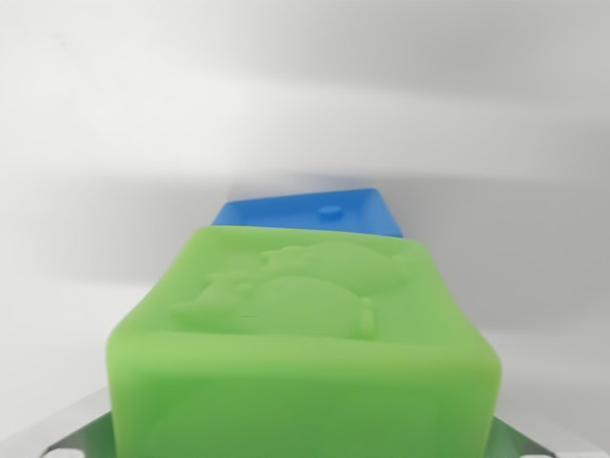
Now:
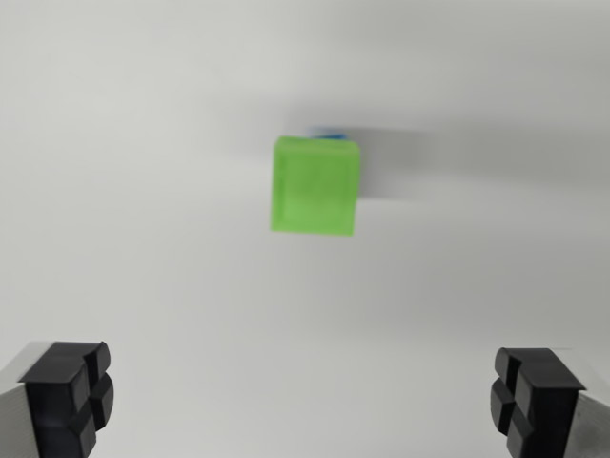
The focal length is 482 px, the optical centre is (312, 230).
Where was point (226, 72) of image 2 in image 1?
[91, 43]
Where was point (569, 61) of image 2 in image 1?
out of view
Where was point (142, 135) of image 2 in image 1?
out of view
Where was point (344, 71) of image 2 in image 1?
[385, 37]
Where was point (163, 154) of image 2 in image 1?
out of view
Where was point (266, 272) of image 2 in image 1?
out of view
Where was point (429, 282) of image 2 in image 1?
out of view
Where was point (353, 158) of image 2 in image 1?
[477, 367]
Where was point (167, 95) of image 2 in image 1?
out of view
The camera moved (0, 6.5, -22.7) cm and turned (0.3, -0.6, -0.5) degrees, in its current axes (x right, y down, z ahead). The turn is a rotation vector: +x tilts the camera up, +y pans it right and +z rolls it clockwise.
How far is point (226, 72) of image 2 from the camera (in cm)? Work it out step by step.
In image 1: (91, 43)
Lens distortion: small
Without the rotation = (91, 43) rotated by (-0.3, 0.6, 0.5) degrees = (99, 45)
Disparity in x = 99 - 226 = -127 px
Pixels from centre = 99 - 312 = -213 px
Depth = (focal length * move right - pixels from centre * move ahead) / disparity = (482 * 0 - (-213) * (-22.7)) / (-127) = (0 - 4835.1) / (-127) = -4835.1 / (-127) = 38.1 cm
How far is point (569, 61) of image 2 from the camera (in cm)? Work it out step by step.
In image 1: out of view, so can't triangulate
Depth by eye ~ 37.4 cm
